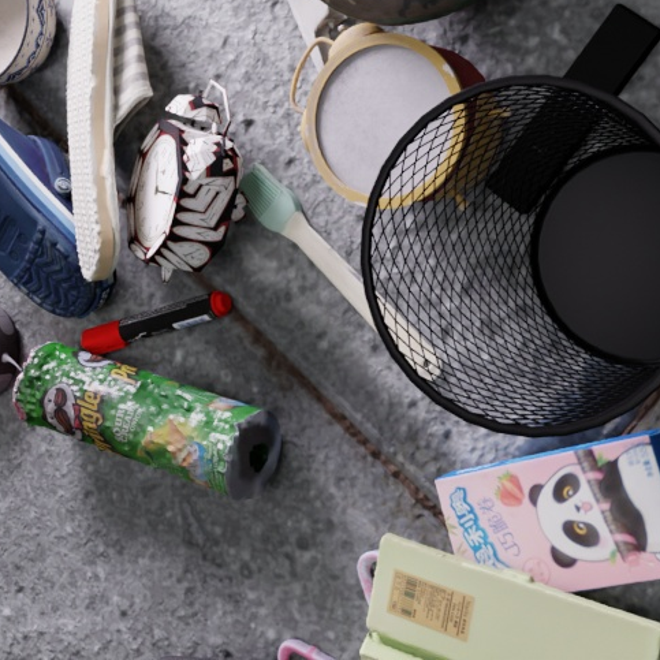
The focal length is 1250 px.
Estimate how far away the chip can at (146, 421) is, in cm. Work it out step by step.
Edges: (17, 377), (278, 463)
Actual size parallel to the image plane ≈ 21.7 cm
Size in the image = √((278 − 17)² + (463 − 377)²) = 275 px
Depth = focal length × actual size ÷ size in the image = 1250 × 21.7 ÷ 275 = 98.6 cm
